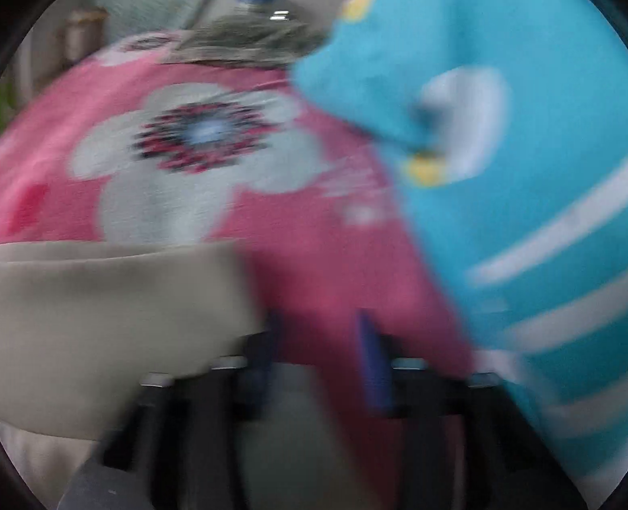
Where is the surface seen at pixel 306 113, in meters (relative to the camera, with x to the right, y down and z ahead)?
(-0.010, -0.200, 0.315)

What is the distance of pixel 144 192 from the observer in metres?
0.158

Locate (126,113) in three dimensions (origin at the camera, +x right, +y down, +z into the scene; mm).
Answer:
(-209, -159, 188)

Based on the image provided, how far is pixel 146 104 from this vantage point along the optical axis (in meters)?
0.207

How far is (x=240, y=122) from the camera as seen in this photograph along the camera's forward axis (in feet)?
0.827

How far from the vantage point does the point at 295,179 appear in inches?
8.72

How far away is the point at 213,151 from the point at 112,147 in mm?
104

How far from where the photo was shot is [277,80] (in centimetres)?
35.2

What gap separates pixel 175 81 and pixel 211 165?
20.9 cm

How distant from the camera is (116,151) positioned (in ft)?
0.523

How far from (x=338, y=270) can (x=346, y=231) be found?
0.039 metres

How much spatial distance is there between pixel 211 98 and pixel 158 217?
207 mm

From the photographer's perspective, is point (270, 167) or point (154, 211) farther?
point (270, 167)

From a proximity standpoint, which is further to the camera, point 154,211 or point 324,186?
point 324,186

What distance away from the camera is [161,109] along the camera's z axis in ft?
0.700

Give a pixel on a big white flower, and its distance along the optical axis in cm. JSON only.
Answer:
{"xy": [196, 154], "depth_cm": 19.9}

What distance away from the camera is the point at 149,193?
0.522ft

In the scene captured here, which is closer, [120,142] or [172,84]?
[120,142]
